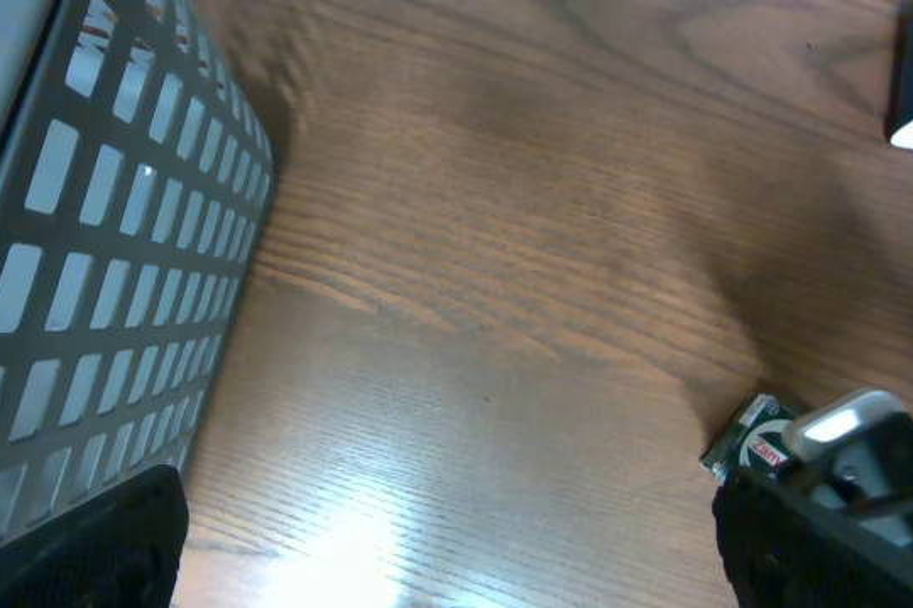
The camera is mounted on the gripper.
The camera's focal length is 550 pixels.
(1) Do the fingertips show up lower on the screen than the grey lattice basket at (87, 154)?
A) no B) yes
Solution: B)
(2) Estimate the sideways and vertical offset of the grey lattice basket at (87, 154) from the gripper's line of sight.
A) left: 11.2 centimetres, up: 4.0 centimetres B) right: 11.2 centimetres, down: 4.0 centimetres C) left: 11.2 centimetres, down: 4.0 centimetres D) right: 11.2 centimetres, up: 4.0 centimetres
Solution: A)
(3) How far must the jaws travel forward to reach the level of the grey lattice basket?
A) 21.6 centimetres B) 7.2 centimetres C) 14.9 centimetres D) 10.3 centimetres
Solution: D)
